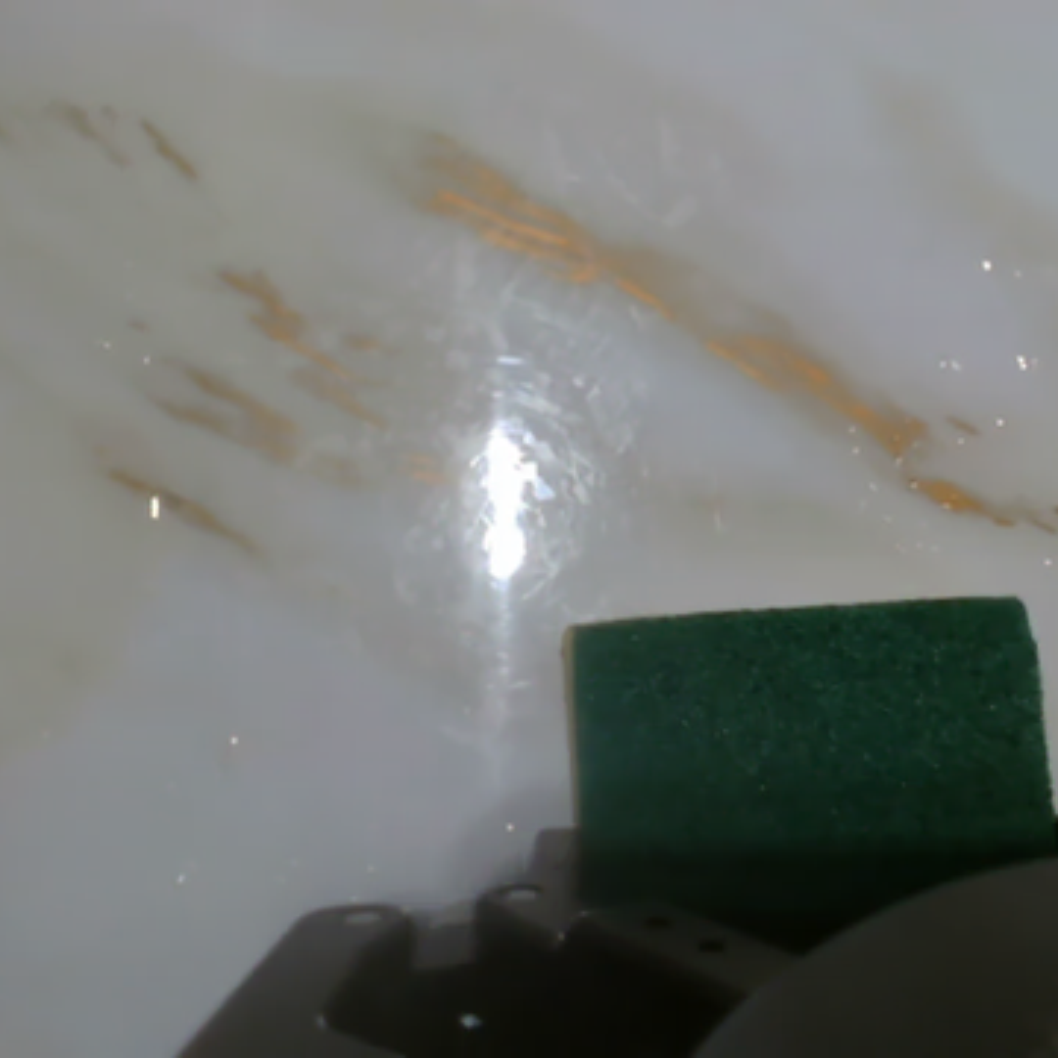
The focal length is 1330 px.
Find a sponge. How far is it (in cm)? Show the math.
Location: (809, 739)
Endpoints: (578, 792), (1044, 755)
Apparent size = √((1044 − 578)² + (792 − 755)²) = 467 px
True size ≈ 5.2 cm
Distance = focal length × true size ÷ apparent size = 1330 × 5.2 ÷ 467 = 14.8 cm
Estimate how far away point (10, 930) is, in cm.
22.0
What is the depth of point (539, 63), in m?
0.24
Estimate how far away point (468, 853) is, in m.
0.23
